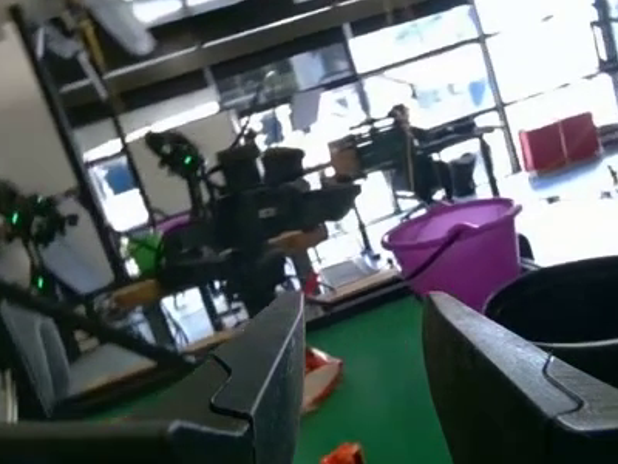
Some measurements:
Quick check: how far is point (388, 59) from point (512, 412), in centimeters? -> Approximately 479.8 centimeters.
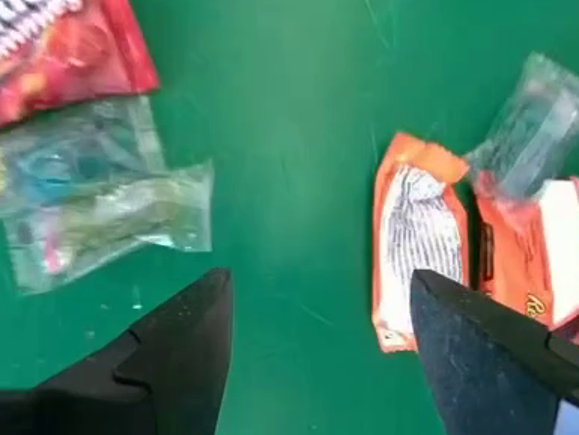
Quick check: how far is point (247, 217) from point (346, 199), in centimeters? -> Approximately 4.1 centimeters.
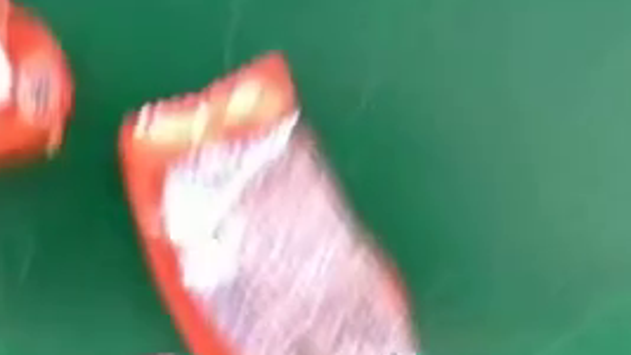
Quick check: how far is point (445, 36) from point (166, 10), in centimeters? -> Approximately 5.5 centimeters.
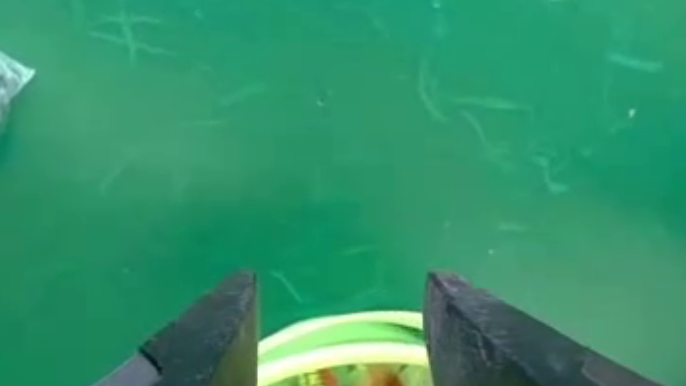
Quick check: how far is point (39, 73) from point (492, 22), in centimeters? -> Approximately 19.1 centimeters.
